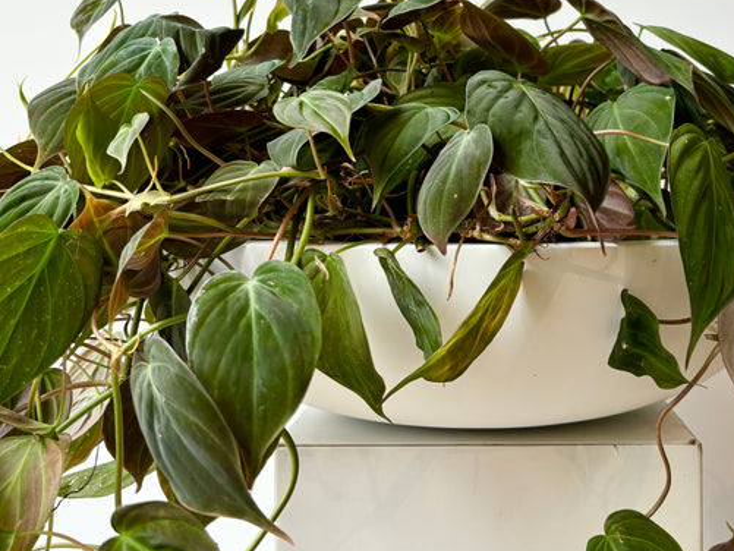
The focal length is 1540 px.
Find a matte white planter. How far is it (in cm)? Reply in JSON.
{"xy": [529, 337], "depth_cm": 92.1}
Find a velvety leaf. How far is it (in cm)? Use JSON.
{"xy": [257, 352], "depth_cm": 78.2}
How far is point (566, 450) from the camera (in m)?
1.02
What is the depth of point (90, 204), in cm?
89.9
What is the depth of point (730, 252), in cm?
85.9
